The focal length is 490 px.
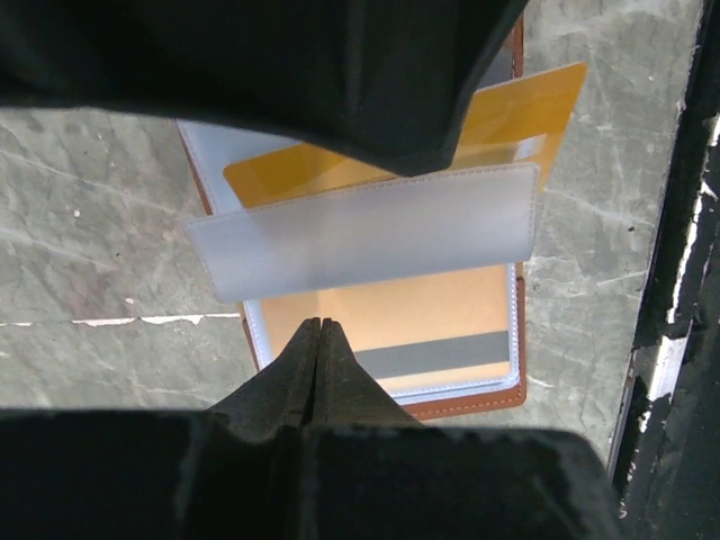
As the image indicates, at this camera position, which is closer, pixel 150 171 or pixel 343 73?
pixel 343 73

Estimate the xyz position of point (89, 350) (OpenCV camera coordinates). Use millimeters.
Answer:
(-108, 32, 188)

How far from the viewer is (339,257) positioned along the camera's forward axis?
142 millimetres

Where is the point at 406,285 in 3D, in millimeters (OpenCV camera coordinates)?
(16, 5, 166)

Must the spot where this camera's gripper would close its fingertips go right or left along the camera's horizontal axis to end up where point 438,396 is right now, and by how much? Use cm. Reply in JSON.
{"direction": "right", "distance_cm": 4.1}

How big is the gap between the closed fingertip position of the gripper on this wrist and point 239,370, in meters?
0.06

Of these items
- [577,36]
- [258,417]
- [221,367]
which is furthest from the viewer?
[221,367]

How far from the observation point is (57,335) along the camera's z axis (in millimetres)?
185

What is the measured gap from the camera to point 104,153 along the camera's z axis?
159 millimetres

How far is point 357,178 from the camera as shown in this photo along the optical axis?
13.1 cm

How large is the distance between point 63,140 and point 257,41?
0.393 feet

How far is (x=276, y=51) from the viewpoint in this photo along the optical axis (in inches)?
2.91

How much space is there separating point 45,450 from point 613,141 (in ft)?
0.58

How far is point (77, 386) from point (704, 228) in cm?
24.7

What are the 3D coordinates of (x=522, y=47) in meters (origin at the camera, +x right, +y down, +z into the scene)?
(0.050, -0.068, 0.150)

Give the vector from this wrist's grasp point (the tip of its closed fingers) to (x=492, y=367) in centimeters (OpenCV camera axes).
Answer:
(6.0, 1.8, 3.3)

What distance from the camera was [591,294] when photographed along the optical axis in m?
0.18

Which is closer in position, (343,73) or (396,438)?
(396,438)

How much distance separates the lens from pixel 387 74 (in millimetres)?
84

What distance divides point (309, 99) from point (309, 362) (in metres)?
0.05

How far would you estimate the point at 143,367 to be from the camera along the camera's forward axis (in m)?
0.19

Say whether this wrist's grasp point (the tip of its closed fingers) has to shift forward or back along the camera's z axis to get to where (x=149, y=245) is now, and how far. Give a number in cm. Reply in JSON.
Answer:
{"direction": "forward", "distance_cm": 2.3}

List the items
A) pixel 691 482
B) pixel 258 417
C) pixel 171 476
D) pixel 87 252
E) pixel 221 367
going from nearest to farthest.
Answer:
pixel 171 476, pixel 258 417, pixel 87 252, pixel 221 367, pixel 691 482

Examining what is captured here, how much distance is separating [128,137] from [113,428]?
0.15m

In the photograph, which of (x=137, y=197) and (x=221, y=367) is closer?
(x=137, y=197)

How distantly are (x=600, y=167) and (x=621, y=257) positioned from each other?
36 millimetres

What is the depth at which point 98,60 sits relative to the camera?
0.06 m
